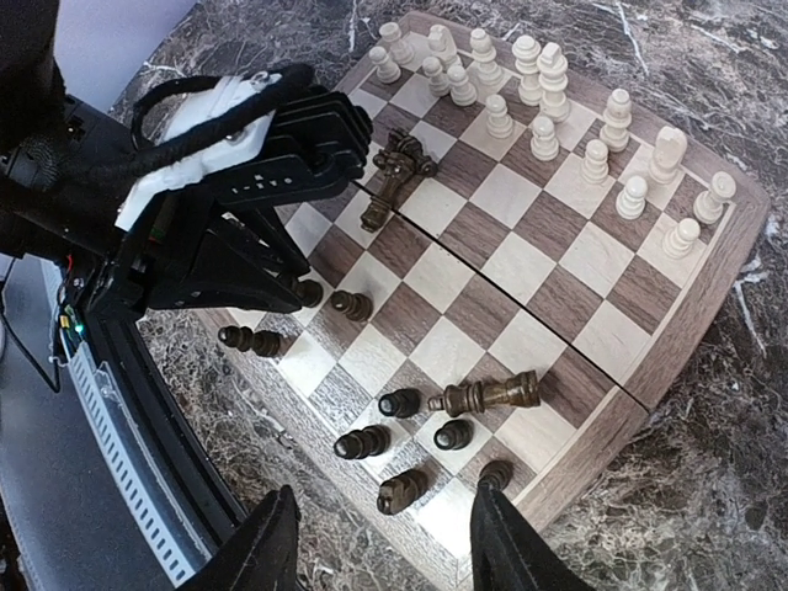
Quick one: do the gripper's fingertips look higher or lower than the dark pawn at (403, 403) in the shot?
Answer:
lower
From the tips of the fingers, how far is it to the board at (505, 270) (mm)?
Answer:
~151 mm
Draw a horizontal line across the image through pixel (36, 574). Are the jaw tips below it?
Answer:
no
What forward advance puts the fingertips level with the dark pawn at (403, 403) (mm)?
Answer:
~103 mm
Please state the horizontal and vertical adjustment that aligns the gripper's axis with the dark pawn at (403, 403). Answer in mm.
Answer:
right 10 mm; down 51 mm
